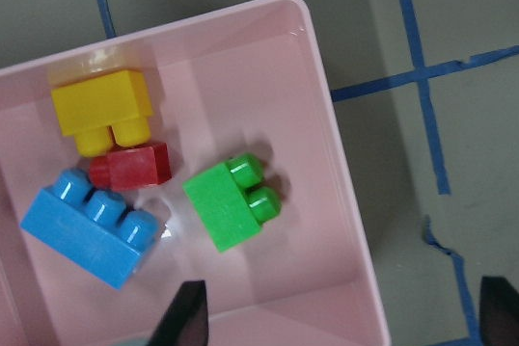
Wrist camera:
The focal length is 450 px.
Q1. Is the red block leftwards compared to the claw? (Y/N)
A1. Y

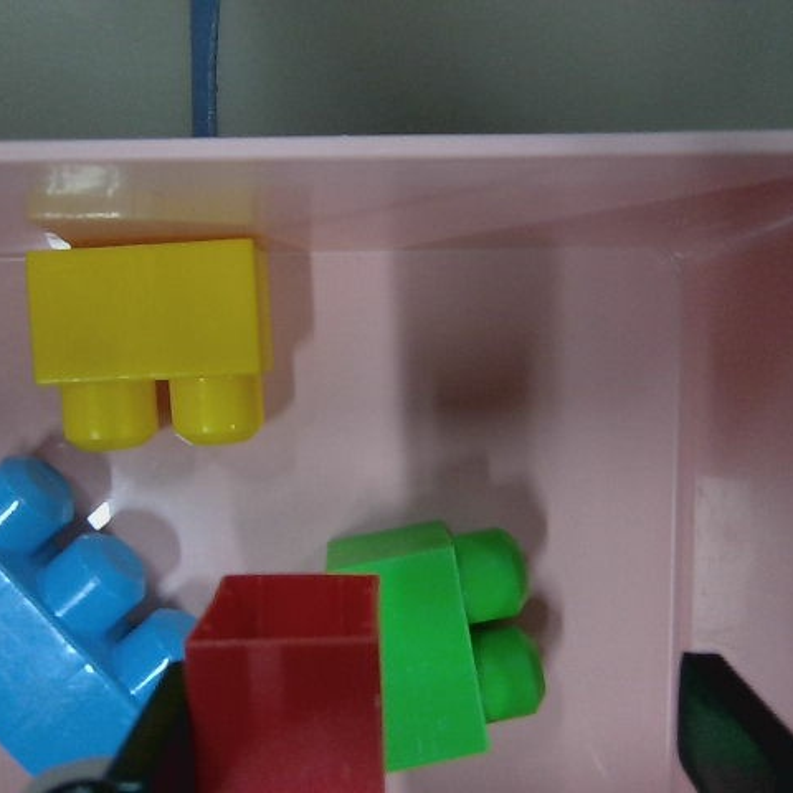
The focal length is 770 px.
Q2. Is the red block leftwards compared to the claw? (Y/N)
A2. Y

